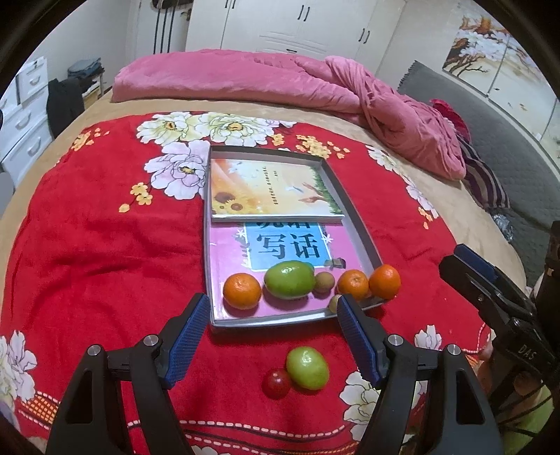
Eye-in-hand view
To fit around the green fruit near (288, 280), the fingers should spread 5.3 cm.
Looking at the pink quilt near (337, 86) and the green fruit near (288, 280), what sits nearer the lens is the green fruit.
